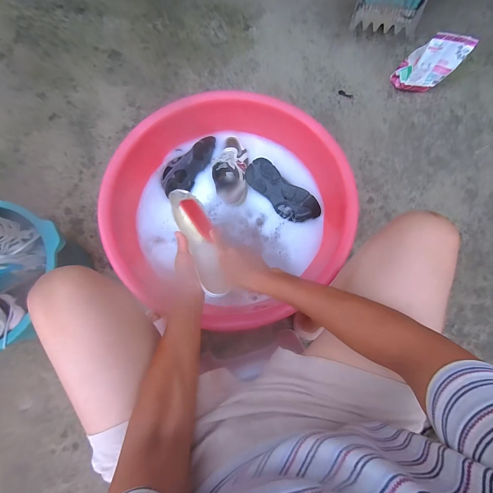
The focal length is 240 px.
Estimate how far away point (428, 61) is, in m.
0.84
